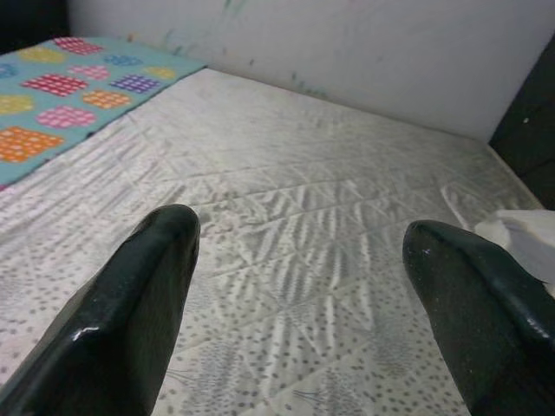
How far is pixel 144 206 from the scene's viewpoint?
67.5cm

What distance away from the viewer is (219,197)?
754 millimetres

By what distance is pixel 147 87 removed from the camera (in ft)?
3.80

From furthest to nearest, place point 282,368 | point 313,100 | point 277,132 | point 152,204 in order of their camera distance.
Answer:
point 313,100, point 277,132, point 152,204, point 282,368

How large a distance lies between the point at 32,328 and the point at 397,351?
1.643 ft

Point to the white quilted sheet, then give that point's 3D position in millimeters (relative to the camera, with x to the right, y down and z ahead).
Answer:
[294,217], at (23, 24, 751)

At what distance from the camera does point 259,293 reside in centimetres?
56.5

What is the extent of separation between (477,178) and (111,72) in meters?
1.28

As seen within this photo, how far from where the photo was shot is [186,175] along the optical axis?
0.80 meters

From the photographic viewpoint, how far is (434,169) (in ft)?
3.79

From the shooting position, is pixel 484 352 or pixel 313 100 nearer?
pixel 484 352

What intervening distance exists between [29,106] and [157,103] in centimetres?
32.8

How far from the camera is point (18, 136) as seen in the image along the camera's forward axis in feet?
2.56

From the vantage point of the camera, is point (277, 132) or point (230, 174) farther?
point (277, 132)

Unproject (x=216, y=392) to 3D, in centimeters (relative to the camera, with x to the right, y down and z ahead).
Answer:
(-8.2, 22.5, 42.5)

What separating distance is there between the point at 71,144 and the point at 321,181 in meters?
0.60

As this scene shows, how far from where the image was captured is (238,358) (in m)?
0.47

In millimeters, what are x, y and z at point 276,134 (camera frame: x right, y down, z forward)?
(-23, -221, 1084)
